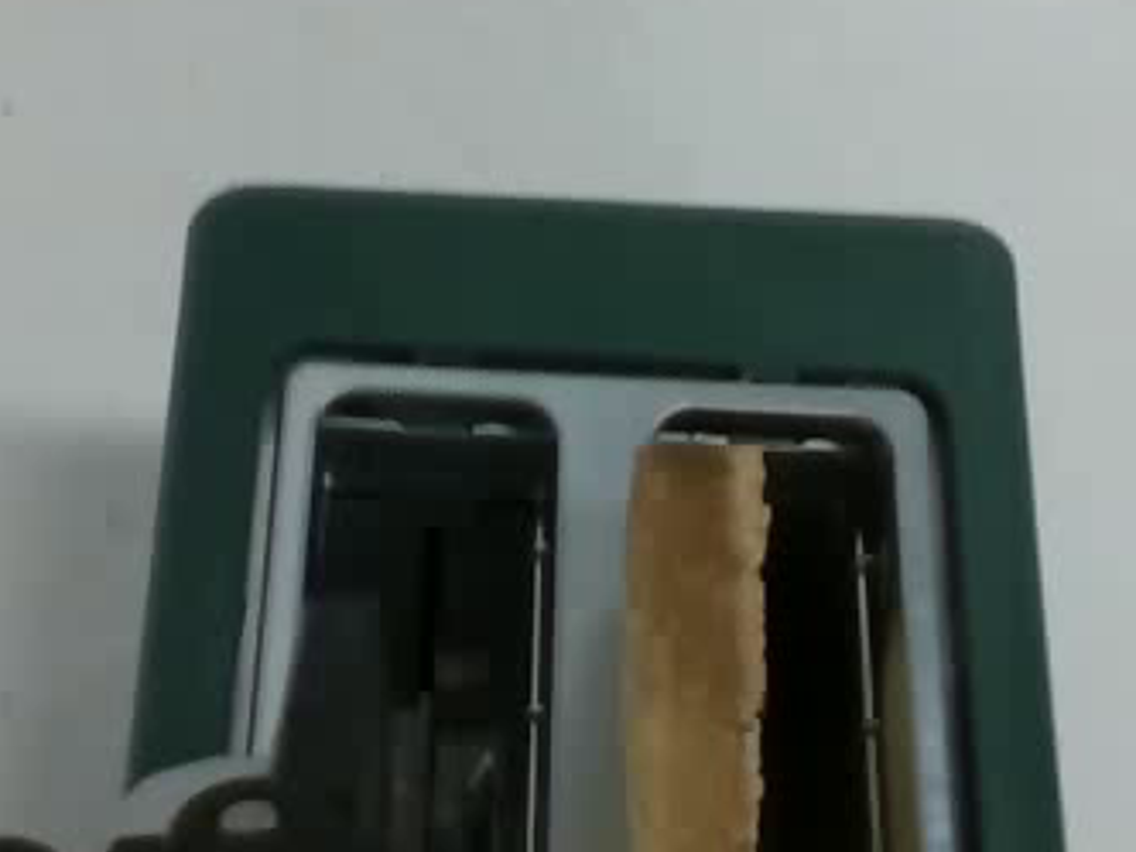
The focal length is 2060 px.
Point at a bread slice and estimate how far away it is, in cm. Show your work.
Location: (699, 518)
Endpoints: (623, 711), (760, 714)
Span in pixels = √((760 - 623)² + (714 - 711)²) = 137 px
True span ≈ 1.5 cm
Distance from the camera = focal length × true span / span in pixels = 2060 × 1.5 / 137 = 22.6 cm
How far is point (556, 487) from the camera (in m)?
0.295
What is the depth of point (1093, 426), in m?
0.487
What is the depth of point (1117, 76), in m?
0.537
